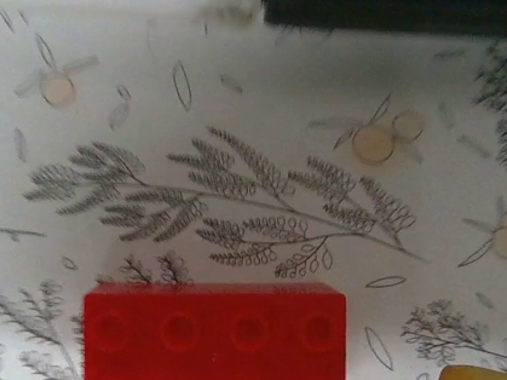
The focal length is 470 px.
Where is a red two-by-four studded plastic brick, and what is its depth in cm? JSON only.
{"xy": [214, 352], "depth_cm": 11.0}
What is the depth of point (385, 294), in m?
0.13
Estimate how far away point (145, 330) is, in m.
0.11
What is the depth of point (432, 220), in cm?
13.2
